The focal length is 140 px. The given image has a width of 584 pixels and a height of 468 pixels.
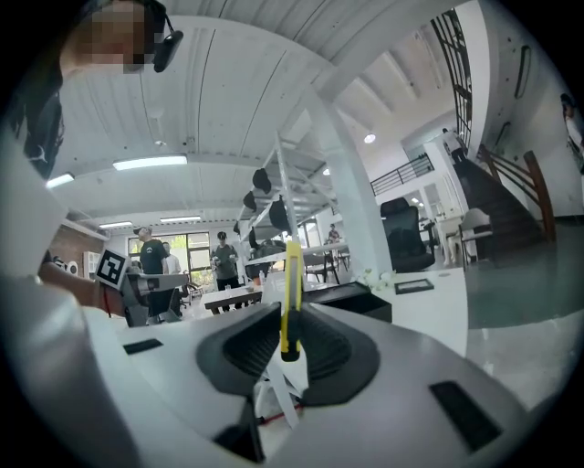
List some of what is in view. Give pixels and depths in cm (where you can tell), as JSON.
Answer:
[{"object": "yellow utility knife", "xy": [289, 298]}, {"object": "dark box", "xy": [351, 298], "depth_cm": 44.0}]

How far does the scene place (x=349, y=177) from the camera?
96.2 cm

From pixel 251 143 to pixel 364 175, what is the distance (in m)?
1.903

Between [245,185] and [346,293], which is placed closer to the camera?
[346,293]

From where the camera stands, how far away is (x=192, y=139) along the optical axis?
153.2 cm

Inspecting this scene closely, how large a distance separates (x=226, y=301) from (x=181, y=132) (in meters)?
2.327

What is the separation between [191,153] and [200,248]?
3937mm

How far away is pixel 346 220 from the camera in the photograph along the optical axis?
3.392 feet

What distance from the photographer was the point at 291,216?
845 millimetres

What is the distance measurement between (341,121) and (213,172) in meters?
2.472

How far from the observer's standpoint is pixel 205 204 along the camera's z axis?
3.425 m

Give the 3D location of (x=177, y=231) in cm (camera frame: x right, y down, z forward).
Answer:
(-430.7, -8.8, 418.7)

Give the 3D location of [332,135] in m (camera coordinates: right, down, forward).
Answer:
(0.339, -0.865, 1.035)

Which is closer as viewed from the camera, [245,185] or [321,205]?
[321,205]

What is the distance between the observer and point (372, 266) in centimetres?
85.9

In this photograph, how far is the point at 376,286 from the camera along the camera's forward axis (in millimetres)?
554

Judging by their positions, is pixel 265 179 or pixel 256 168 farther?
pixel 256 168

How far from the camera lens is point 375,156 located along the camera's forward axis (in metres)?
5.311
